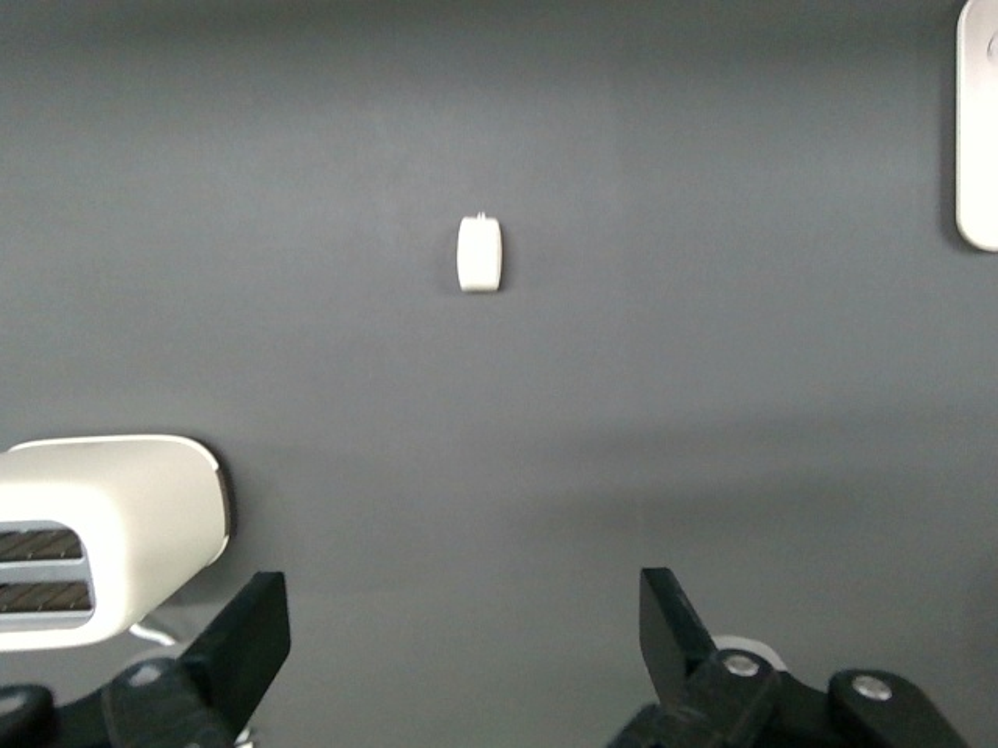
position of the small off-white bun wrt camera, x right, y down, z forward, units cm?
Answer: [-1.9, -11.0, 52.9]
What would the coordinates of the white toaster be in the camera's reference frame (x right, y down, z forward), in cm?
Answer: [-28.8, 10.8, 43.6]
